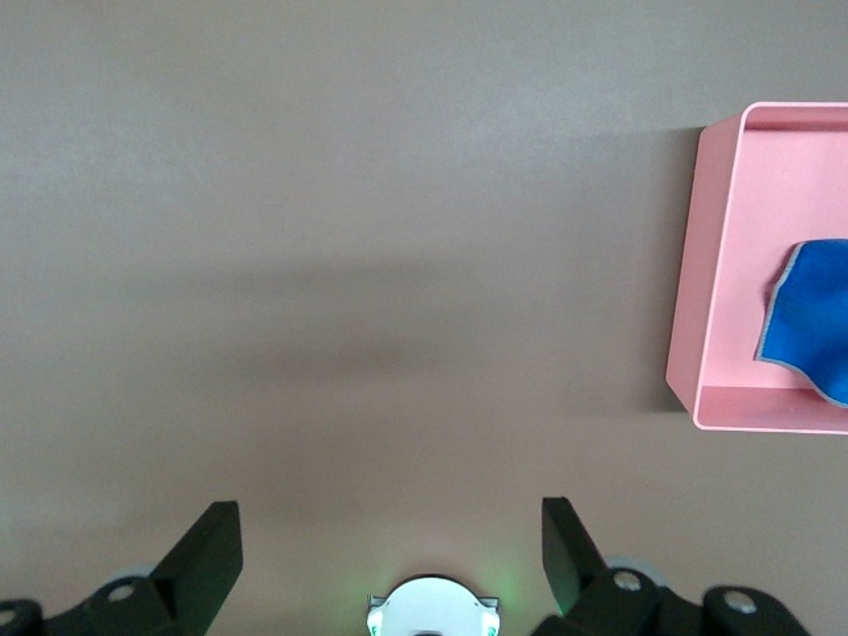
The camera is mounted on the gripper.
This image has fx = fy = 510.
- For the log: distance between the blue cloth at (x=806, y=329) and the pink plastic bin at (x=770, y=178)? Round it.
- 17 centimetres
